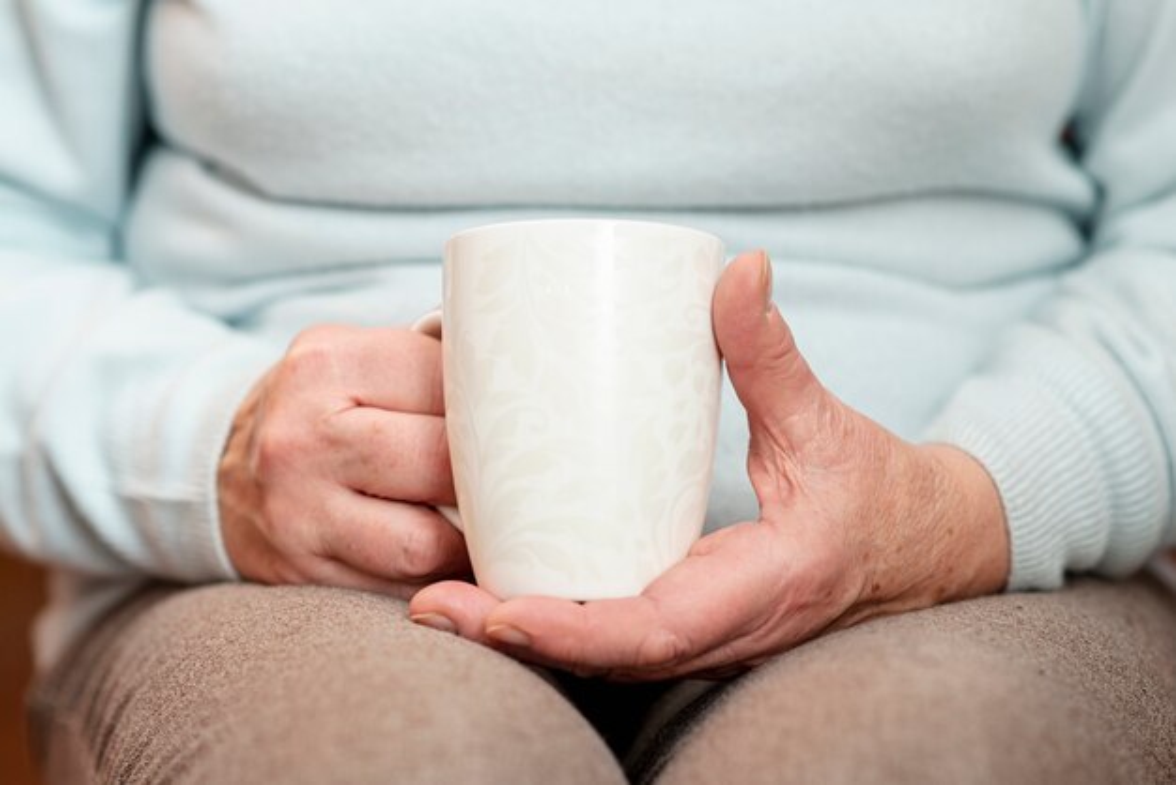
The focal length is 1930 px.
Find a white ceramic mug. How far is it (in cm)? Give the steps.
Position in the image: (577, 400)
Edge pixels: (573, 596), (585, 220)
Size in the image = √((585 − 573)² + (596 − 220)²) = 376 px
Actual size ≈ 10.8 cm
Distance = focal length × actual size ÷ size in the image = 1930 × 10.8 ÷ 376 = 55.4 cm
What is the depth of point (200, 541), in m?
0.680
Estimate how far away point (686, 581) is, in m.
0.557
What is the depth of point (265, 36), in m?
0.720
